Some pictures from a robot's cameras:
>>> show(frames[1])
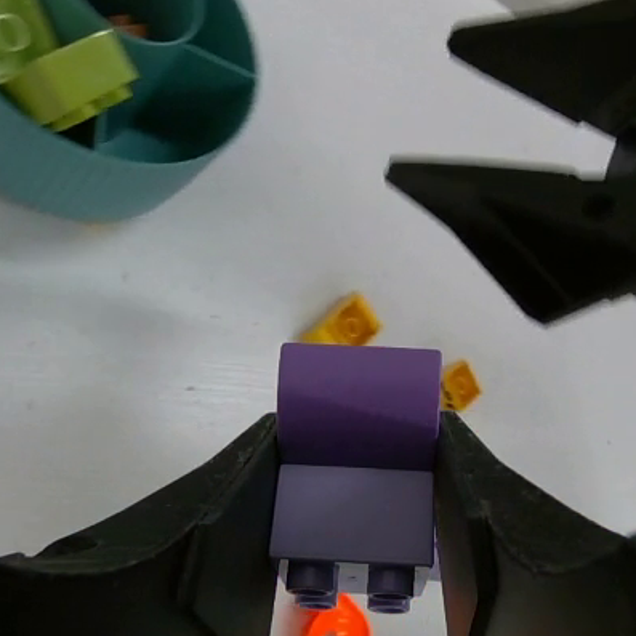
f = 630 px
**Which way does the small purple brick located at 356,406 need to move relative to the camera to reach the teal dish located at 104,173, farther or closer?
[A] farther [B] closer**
A

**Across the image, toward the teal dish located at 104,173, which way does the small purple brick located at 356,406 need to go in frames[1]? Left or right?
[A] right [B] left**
B

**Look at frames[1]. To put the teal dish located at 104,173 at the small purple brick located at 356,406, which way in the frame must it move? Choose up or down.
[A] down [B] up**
A

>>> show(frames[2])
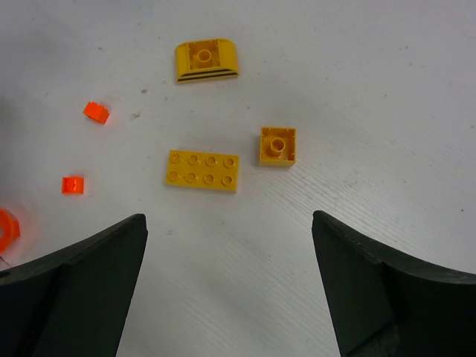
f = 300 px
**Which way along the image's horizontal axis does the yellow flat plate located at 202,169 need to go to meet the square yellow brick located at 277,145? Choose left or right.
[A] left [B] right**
B

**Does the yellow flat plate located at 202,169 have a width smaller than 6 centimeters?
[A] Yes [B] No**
A

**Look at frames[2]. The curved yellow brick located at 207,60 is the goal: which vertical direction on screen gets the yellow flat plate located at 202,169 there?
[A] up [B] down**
A

